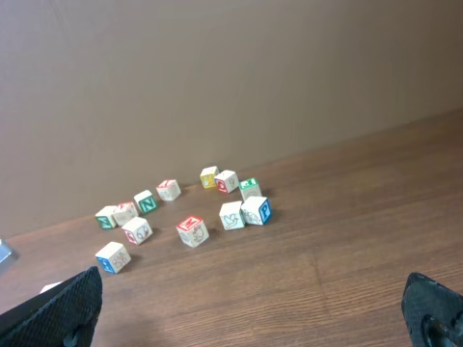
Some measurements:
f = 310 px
Input: Putting the airplane cube seen at (113,256) and the white-and-green cube seen at (250,186) in a lunchbox without changing their sideways order in the image, on which side does the airplane cube seen at (113,256) end up: right or left? Answer in JSON.
Output: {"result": "left"}
Input: If the gripper visits the airplane cube seen at (113,256) and then comes home, is the homeward part of the trip rightward as seen from the wrist camera? Answer in JSON.
Output: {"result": "yes"}
